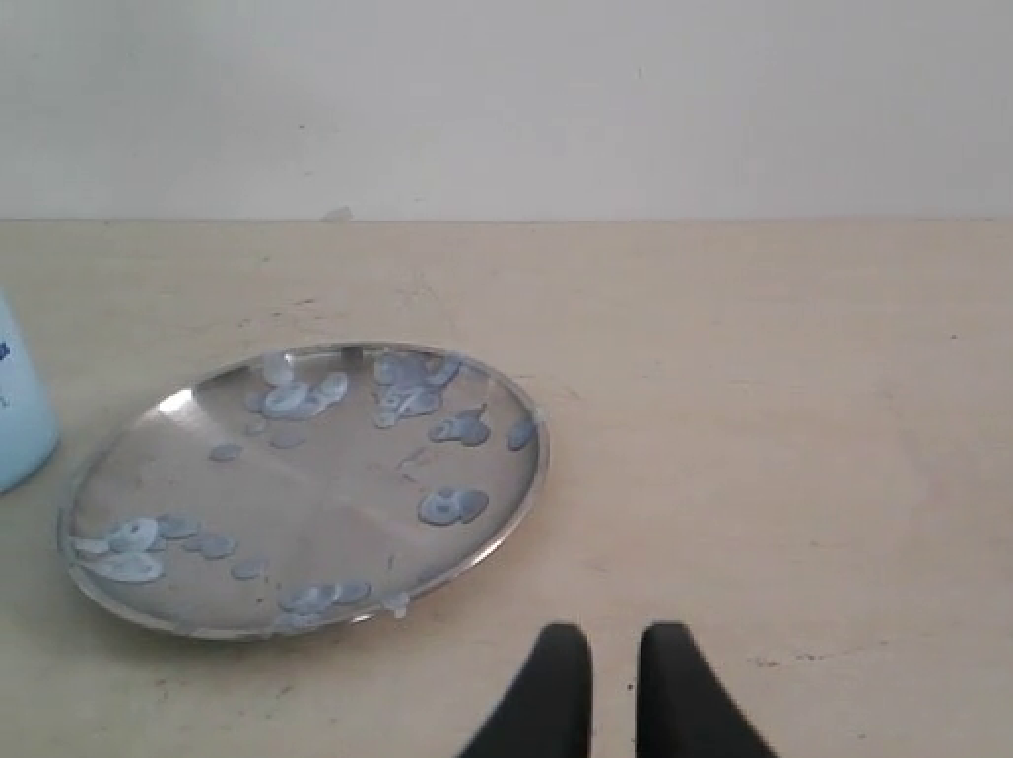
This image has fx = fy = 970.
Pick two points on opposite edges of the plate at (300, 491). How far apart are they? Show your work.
Real size ≈ 20.1 cm
Edge pixels: (57, 531), (547, 449)
Apparent size = sqrt((547 - 57)^2 + (531 - 449)^2) = 497 px
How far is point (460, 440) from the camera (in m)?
0.464
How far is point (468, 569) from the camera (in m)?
0.374
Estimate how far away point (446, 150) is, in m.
0.649
